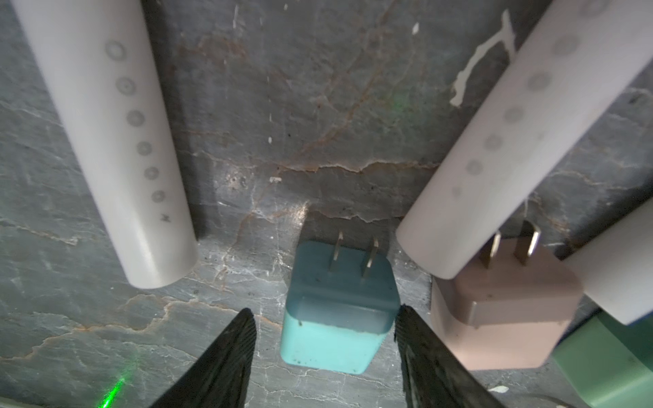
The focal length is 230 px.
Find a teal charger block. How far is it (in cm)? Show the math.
Pixel: (341, 306)
Opposite edges: (286, 299), (393, 320)
Span in pixels = sqrt((393 - 286)^2 + (320 - 299)^2) = 109 px
Real span: about 3.9 cm
Distance = focal length * real span / span in pixels = 230 * 3.9 / 109 = 8.2 cm
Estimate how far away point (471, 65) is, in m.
0.071
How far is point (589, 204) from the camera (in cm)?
8.9
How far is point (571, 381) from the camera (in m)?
0.115
